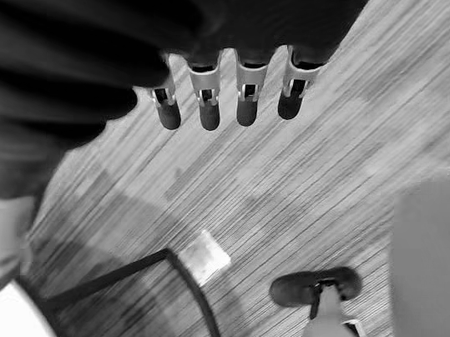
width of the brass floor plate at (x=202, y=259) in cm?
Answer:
Looks like 10.8 cm.
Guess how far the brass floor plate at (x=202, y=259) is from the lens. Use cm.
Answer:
Depth: 63.1 cm.
